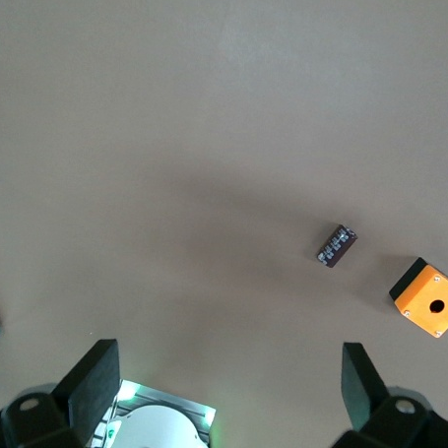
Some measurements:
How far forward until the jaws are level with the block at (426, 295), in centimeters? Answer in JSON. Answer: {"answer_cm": 35.6}
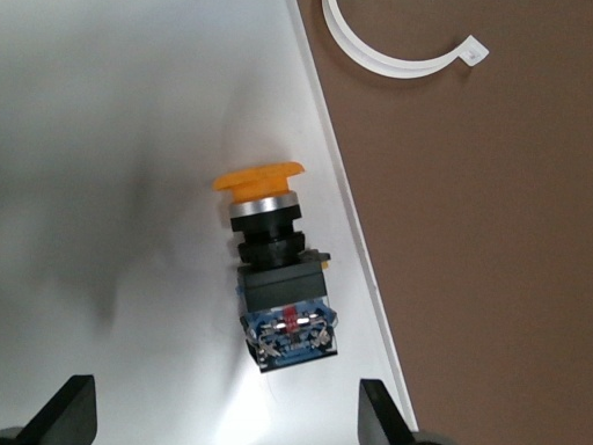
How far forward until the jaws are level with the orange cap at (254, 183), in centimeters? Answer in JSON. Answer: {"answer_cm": 3.6}
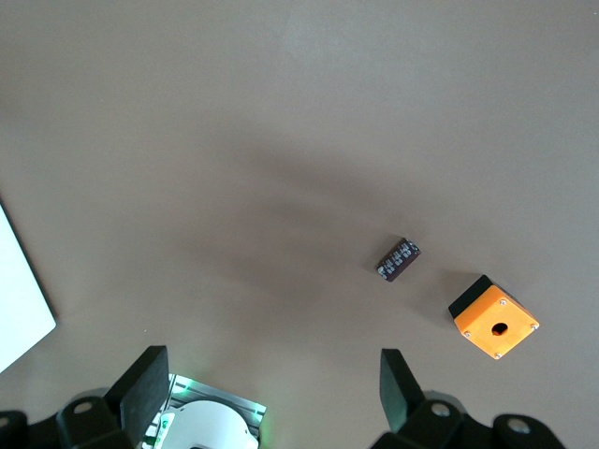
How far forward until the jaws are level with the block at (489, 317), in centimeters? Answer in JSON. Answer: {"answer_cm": 30.6}
